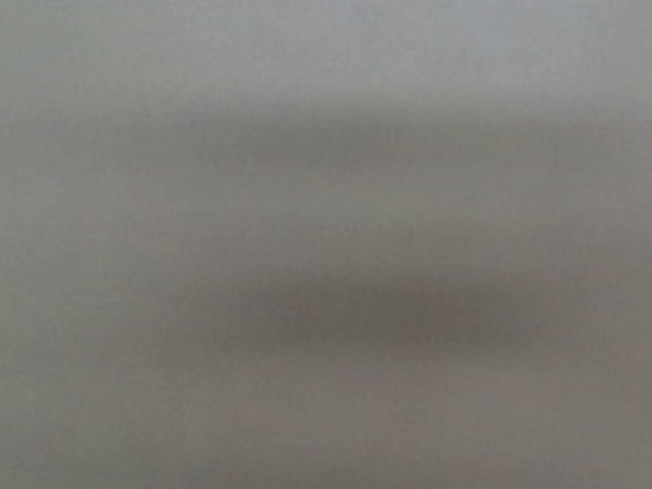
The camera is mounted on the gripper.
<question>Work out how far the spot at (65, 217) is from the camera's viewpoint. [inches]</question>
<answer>I'd estimate 17.4 inches.</answer>
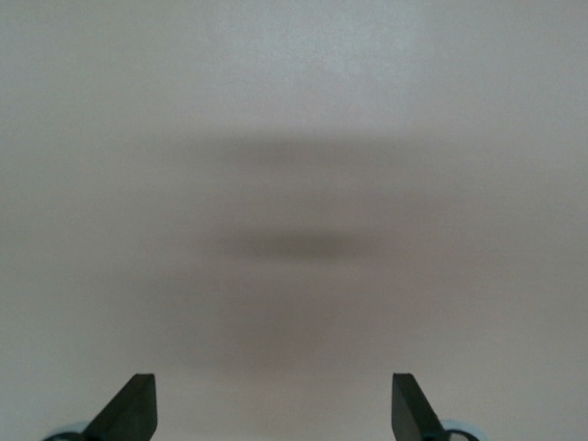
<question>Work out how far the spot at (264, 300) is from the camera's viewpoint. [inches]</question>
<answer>I'd estimate 18.9 inches.</answer>
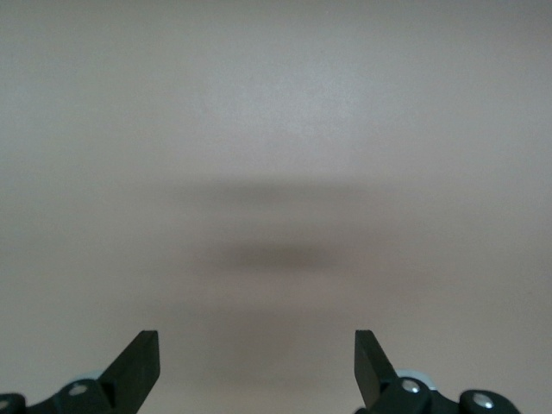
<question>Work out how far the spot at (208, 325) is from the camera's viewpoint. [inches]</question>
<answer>I'd estimate 18.3 inches.</answer>
